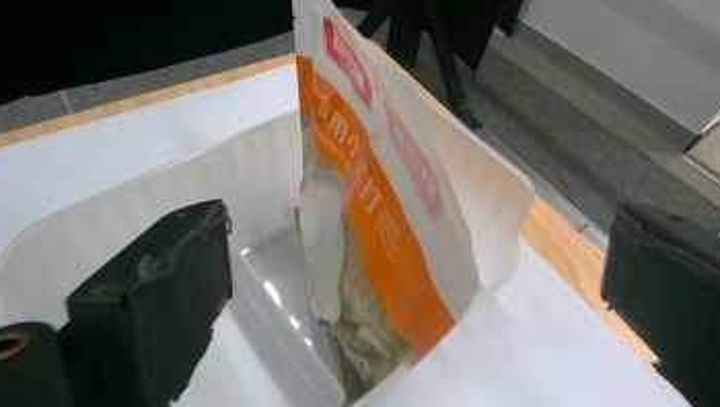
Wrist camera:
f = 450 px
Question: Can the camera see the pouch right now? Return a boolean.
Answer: True

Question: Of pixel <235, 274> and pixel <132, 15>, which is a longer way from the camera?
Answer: pixel <132, 15>

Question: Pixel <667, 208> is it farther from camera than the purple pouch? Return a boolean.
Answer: This photo doesn't show any purple pouch.

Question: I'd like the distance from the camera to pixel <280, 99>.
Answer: Roughly 41 cm from the viewpoint.

